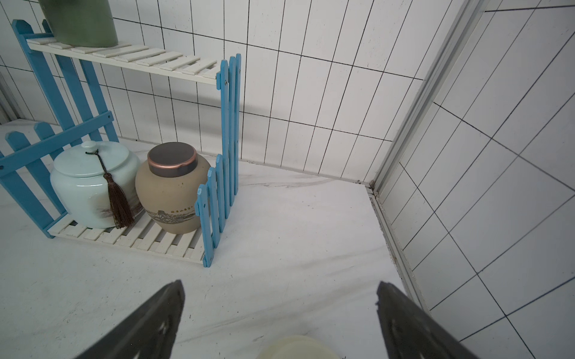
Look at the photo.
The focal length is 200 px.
[request] i need the depth for the tassel @ [120, 208]
Answer in m. No need to be exact.
[reply] Approximately 0.34 m.
[request] i need the depth for the sage-green canister @ [81, 21]
Answer in m. No need to be exact.
[reply] Approximately 0.28 m.
[request] i need the depth for the brown jar
Answer in m. No need to be exact.
[reply] Approximately 0.31 m.
[request] i need the depth for the lid knob @ [90, 145]
Answer in m. No need to be exact.
[reply] Approximately 0.32 m.
[request] Give the horizontal offset in the image from the fingertips to the sage-green canister @ [81, 21]. Answer in m. No need to be exact.
[reply] Left 0.28 m.
[request] What's the horizontal offset of the tassel @ [120, 208] from the tool tip in this view in m? No need to be exact.
[reply] Left 0.27 m.
[request] Measure how far the sage-green canister @ [81, 21] sits above or below the gripper's centerline in the wrist view. Answer in m. No need to be exact.
[reply] Up 0.15 m.
